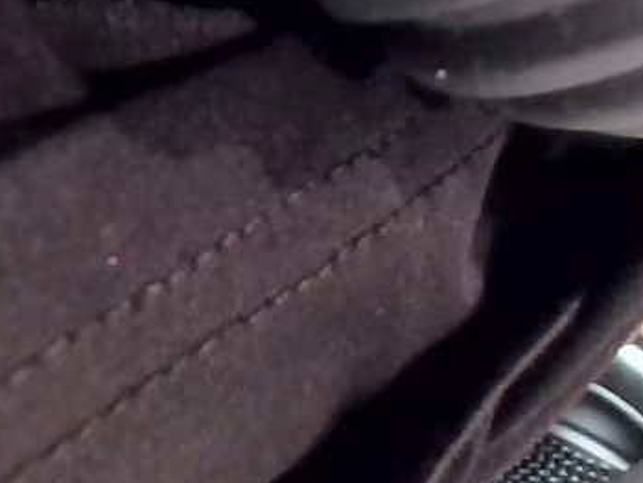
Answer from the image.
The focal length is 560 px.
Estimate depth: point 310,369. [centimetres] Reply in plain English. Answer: Looking through the camera, point 310,369 is about 7.0 cm away.
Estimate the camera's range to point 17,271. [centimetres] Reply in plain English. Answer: Seen from the camera, point 17,271 lies at a depth of 5.4 cm.
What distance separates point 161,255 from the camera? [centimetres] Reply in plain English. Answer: The z-distance from the camera to point 161,255 is 6.0 cm.
